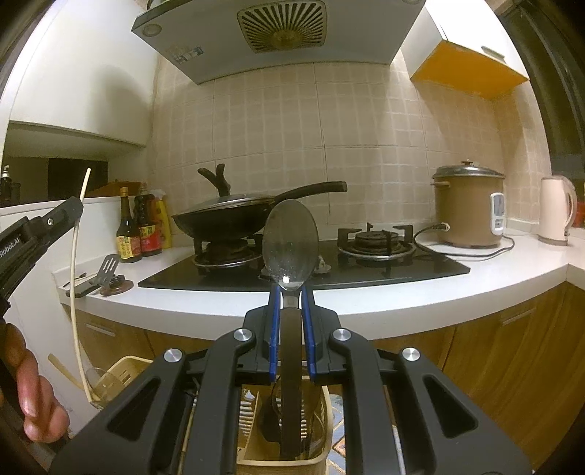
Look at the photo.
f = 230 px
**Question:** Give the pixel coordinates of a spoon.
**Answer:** (291, 245)

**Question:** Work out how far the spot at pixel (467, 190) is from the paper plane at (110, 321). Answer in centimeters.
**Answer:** I can't find the paper plane in this picture.

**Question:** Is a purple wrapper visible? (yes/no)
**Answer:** No

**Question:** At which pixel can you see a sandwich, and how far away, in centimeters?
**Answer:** I don't see the sandwich anywhere in the frame.

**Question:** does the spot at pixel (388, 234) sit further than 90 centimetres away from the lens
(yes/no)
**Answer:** No

